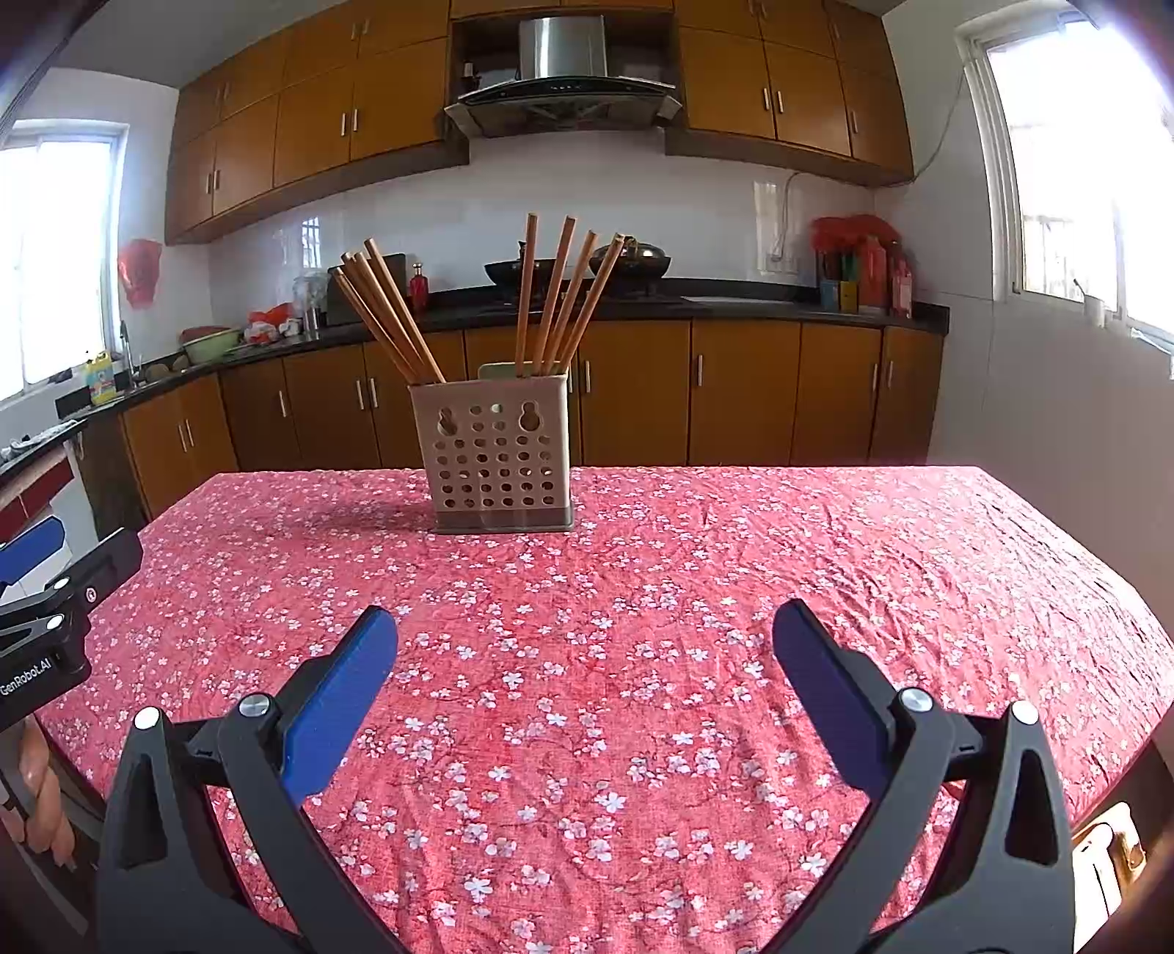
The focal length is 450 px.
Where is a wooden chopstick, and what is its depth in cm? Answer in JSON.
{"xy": [560, 332], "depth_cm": 32.6}
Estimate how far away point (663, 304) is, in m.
1.45
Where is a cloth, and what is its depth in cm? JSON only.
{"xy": [588, 756], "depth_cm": 20.1}
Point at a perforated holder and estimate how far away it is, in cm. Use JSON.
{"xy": [495, 445], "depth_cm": 37.7}
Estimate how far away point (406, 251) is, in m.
1.79
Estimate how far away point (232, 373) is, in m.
1.43
